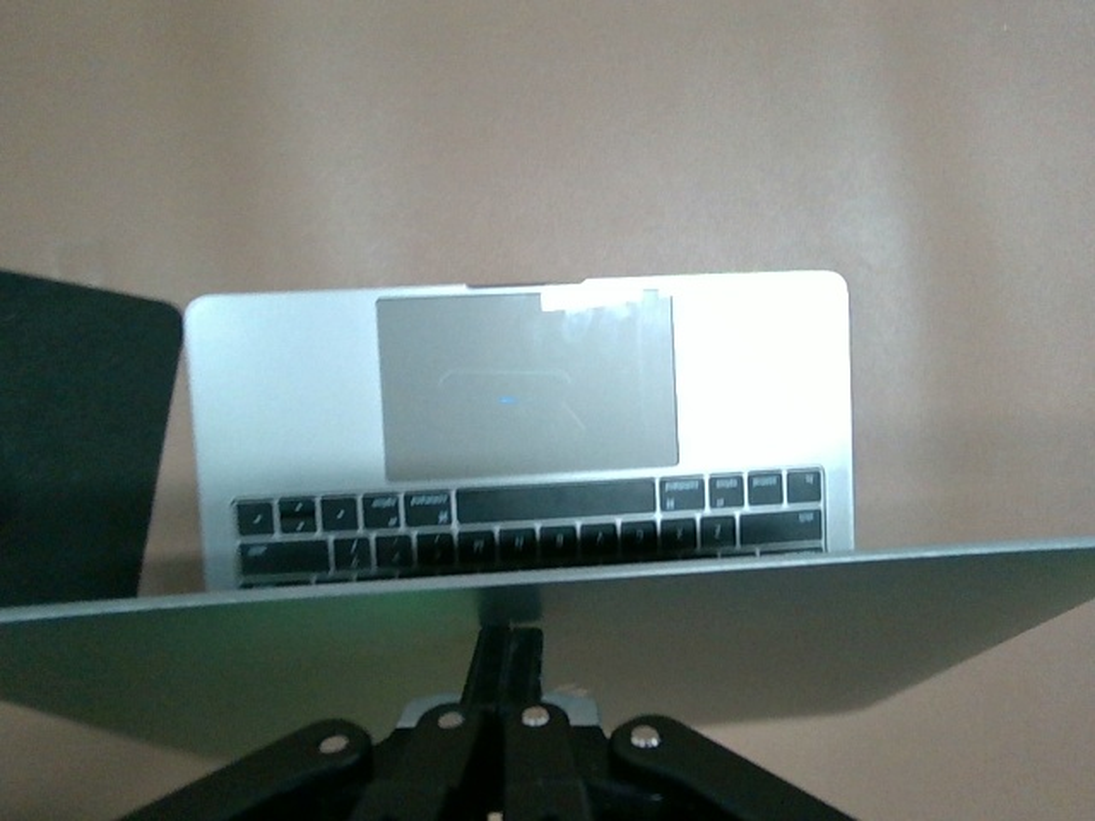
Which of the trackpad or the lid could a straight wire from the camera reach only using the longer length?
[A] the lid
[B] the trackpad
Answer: B
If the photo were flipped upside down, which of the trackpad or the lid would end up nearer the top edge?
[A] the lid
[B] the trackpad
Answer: A
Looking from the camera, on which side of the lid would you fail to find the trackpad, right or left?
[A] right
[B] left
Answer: A
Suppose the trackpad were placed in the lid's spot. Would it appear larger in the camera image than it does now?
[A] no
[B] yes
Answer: B
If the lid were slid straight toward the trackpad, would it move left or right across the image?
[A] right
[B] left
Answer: B
